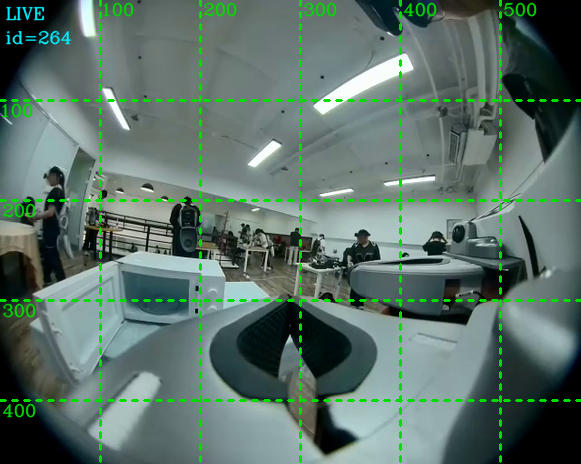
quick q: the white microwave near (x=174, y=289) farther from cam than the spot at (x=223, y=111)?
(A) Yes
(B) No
(B)
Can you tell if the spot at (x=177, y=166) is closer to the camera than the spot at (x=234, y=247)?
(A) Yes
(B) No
(A)
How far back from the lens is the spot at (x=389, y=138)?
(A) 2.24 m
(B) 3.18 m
(A)
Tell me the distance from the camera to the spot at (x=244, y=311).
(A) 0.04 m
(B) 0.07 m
(B)
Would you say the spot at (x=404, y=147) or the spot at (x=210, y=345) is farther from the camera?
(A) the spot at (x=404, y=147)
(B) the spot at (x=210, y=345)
(A)
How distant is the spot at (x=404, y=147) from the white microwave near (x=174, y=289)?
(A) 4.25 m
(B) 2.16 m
(A)
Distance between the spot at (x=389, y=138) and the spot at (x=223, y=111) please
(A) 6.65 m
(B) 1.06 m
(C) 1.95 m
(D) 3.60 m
(D)
